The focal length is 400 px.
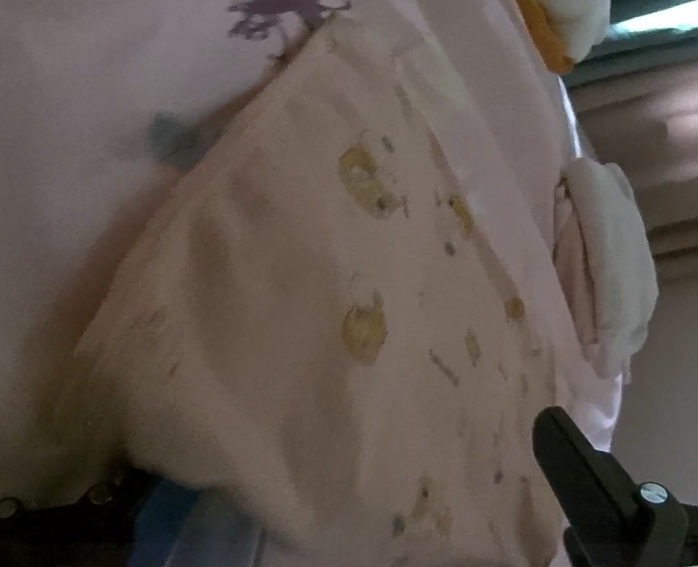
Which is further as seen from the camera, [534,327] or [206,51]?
[534,327]

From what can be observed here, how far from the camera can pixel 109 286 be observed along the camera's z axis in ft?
0.289

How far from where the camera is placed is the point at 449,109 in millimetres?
284

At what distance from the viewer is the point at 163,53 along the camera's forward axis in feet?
0.352

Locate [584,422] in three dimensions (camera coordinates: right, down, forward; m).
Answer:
(0.382, 0.226, 0.540)

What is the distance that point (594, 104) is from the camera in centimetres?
93.8

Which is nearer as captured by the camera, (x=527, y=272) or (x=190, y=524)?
(x=190, y=524)

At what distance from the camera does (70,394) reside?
6.8cm

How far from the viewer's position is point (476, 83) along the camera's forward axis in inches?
13.84

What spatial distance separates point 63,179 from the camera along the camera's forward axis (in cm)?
7.9

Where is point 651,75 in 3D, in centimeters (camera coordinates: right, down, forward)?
(86.0, -62.2, 78.9)

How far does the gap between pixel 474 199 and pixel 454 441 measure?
0.187 metres

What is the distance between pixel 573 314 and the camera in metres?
0.455

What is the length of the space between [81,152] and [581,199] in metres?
0.507

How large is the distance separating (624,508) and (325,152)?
5.79 inches

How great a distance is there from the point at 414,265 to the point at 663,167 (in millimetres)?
1350

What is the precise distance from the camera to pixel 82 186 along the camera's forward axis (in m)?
0.084

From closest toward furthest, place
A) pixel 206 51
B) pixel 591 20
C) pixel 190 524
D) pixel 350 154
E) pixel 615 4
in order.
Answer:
pixel 190 524
pixel 206 51
pixel 350 154
pixel 591 20
pixel 615 4

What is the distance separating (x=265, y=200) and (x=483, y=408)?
179 millimetres

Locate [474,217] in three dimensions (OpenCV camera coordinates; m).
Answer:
(0.095, -0.050, 0.289)

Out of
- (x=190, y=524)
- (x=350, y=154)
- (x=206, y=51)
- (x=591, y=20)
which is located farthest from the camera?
(x=591, y=20)

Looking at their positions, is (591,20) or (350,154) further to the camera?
(591,20)

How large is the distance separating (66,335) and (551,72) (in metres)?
0.653
